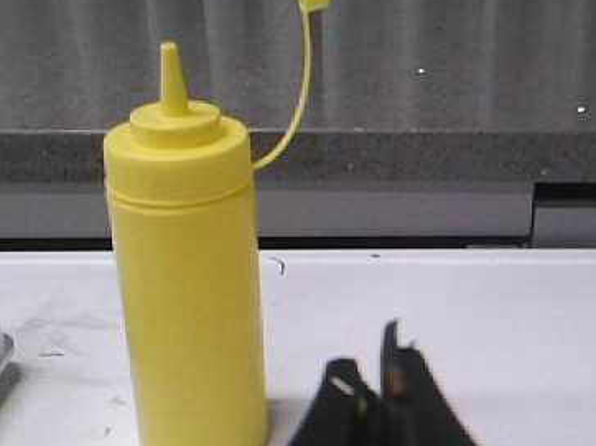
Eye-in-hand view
[request] Need the closer of point 74,250 and point 170,311 to the camera.
[reply] point 170,311
[request] From the camera, how far is point 203,343, in cm? Roughly is fine. Digits only.
[reply] 36
[request] Could you check if point 112,346 is closer to the camera than 20 centimeters?
[reply] No.
